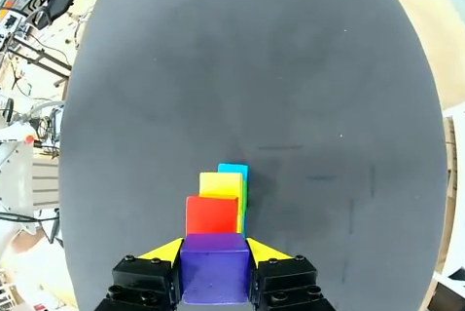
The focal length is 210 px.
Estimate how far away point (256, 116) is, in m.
0.234
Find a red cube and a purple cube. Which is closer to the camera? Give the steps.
Red cube: pixel (208, 214), depth ~ 12.1 cm
Purple cube: pixel (214, 258), depth ~ 8.2 cm
Comparison: 8.2 < 12.1
Answer: purple cube
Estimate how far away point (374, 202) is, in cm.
20.4
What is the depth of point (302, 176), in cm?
22.3
